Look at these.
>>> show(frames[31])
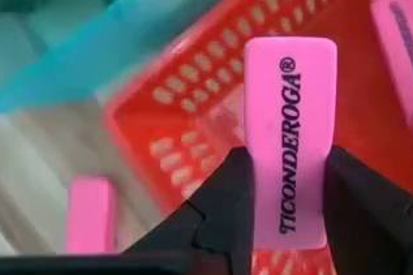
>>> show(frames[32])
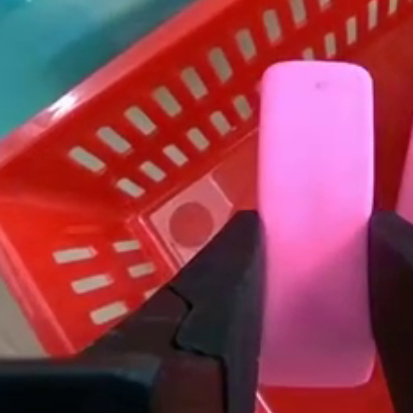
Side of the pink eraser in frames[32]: right.
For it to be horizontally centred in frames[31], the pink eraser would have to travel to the left.
